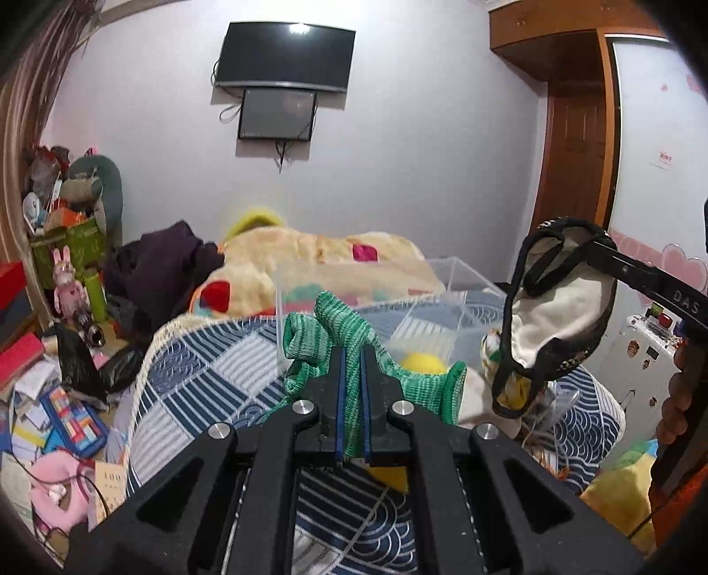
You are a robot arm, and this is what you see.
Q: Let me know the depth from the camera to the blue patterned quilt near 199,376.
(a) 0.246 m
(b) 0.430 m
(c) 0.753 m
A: a
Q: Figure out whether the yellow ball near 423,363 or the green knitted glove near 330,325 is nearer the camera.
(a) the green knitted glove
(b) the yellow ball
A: a
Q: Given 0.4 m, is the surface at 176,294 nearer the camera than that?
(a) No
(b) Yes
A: a
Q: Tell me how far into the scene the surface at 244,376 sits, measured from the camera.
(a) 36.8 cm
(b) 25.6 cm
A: b
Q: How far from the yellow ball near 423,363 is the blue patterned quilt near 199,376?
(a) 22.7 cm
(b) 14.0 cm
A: a
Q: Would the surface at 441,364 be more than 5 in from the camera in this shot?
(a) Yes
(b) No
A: a
